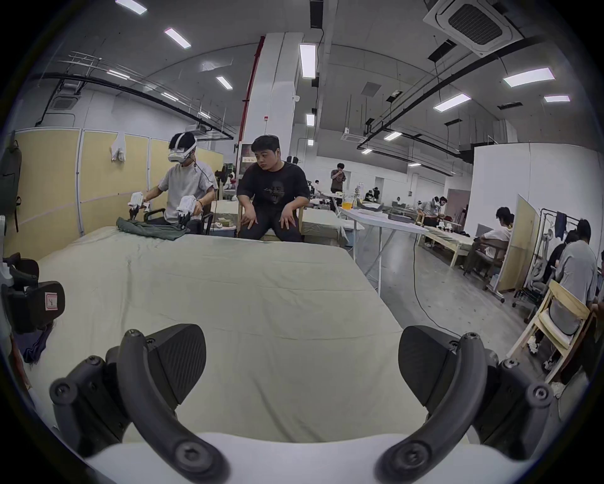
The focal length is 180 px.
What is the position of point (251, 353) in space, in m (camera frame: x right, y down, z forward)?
(-0.109, 0.238, 0.329)

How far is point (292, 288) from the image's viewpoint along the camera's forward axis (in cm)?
60.1

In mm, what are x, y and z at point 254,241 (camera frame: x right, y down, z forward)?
(-269, -3, 998)

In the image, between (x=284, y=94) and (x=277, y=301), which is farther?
(x=284, y=94)

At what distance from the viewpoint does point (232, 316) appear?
427mm

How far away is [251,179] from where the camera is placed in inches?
52.95

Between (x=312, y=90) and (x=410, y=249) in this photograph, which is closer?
(x=410, y=249)

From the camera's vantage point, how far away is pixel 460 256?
9.027 feet

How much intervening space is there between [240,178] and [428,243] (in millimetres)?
4468

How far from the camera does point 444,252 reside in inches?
126.49

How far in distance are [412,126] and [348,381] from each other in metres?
10.09

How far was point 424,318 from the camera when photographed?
45.90 inches

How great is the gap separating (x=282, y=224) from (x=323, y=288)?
30.31 inches

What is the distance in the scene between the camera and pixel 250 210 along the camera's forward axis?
126.9 cm

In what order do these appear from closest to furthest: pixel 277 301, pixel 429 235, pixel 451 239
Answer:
pixel 277 301 < pixel 451 239 < pixel 429 235

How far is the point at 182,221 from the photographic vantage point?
3.222 ft

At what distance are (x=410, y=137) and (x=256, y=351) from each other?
8.19 meters

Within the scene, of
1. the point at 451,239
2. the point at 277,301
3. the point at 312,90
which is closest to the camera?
the point at 277,301

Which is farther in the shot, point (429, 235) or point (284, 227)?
point (429, 235)

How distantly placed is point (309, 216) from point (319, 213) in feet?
1.02

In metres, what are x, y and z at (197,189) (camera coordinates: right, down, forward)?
(-0.889, -0.446, 1.317)

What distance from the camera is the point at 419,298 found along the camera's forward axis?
146.0 cm

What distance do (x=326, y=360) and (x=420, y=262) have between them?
2.76 metres
